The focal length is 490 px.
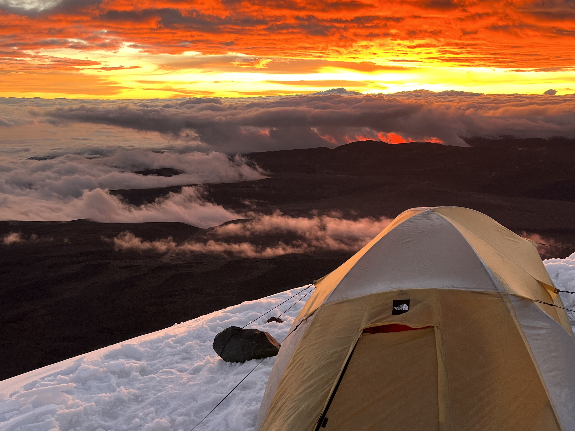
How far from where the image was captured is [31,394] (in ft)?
27.4

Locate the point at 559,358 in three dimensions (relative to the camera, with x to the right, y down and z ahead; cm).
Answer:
(366, 195, 634)

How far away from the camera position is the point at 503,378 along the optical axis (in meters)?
5.66

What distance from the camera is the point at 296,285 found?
224ft

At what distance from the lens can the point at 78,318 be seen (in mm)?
64776

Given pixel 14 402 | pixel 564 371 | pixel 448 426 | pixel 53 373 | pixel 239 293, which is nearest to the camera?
pixel 448 426

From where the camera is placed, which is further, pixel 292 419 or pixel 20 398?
pixel 20 398

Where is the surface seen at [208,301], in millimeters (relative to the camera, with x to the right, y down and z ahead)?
(-9493, 10659, 62329)

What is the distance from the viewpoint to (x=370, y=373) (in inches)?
231

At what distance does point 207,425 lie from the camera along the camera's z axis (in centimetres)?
779

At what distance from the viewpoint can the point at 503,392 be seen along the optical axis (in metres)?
5.56

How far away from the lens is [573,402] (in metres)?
6.02

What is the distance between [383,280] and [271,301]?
6.57m

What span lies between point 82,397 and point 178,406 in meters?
1.55

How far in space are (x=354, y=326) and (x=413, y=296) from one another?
34.4 inches

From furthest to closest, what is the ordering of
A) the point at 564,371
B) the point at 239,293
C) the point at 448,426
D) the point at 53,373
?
the point at 239,293 > the point at 53,373 > the point at 564,371 > the point at 448,426

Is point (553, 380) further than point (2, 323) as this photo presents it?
No

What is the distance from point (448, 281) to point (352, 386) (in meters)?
1.91

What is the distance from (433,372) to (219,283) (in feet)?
212

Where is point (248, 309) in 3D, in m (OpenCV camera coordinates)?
(-0.93, 2.36, 12.53)

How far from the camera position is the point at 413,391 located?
5610 mm

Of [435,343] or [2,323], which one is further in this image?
[2,323]

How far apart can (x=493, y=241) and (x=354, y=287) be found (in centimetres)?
326
